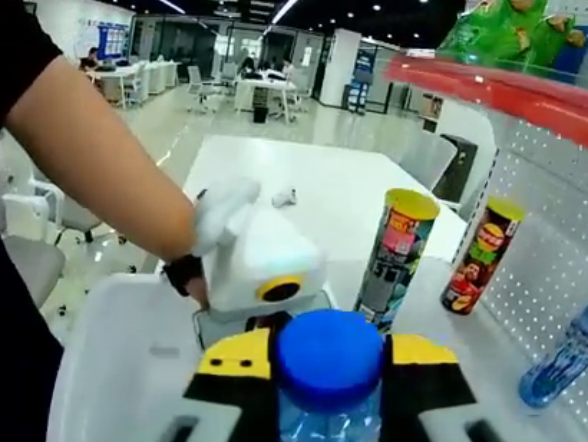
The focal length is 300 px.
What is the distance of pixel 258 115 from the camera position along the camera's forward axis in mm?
5463

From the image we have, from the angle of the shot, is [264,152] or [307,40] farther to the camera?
[307,40]

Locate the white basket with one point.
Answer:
[98, 358]

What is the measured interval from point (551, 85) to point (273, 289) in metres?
0.23

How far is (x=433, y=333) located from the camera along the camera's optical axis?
42.8cm

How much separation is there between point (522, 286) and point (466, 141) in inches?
104.48

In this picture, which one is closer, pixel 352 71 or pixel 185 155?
pixel 185 155

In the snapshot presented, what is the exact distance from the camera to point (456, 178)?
2.64 m

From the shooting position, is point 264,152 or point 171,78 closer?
point 264,152

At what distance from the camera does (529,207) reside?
0.42 meters

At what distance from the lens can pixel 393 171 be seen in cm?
167.4

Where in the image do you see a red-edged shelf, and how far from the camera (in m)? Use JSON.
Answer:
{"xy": [578, 128], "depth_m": 0.117}

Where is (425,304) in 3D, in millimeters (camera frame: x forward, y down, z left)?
(488, 155, -227)

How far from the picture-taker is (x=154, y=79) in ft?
19.88

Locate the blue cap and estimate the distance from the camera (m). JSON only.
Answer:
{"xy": [329, 353], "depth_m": 0.096}

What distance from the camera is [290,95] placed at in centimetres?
590.0

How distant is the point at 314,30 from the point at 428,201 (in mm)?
7544

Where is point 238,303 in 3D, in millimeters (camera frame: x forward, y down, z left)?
(174, 49, 33)

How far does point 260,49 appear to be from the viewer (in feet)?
21.42

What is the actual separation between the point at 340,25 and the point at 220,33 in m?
3.00
